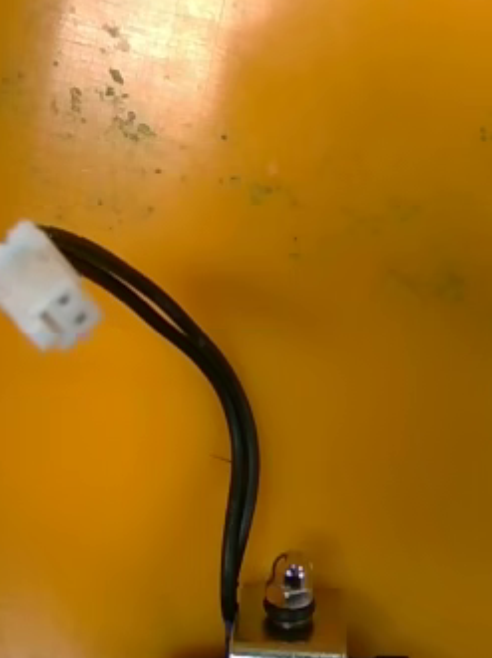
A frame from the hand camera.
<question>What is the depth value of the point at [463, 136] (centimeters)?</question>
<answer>9.1</answer>
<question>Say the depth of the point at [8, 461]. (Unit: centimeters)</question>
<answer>10.1</answer>
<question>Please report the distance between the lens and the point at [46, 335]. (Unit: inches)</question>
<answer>3.8</answer>
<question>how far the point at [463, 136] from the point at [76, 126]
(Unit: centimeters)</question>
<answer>4.6</answer>
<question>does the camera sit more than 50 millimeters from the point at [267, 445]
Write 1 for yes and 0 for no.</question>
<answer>1</answer>
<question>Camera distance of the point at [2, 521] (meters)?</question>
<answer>0.102</answer>
